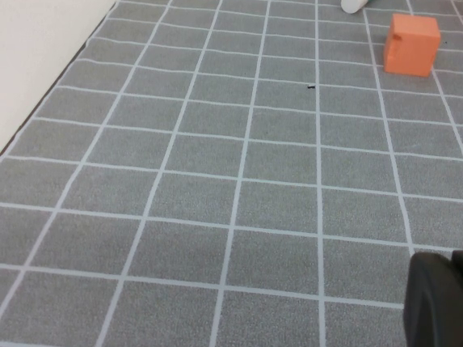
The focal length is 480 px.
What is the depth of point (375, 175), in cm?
31.5
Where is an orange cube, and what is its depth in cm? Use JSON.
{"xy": [412, 46], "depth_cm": 39.9}
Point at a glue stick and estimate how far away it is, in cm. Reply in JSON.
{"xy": [354, 0], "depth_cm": 49.9}
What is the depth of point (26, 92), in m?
0.405
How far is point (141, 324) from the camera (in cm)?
22.9
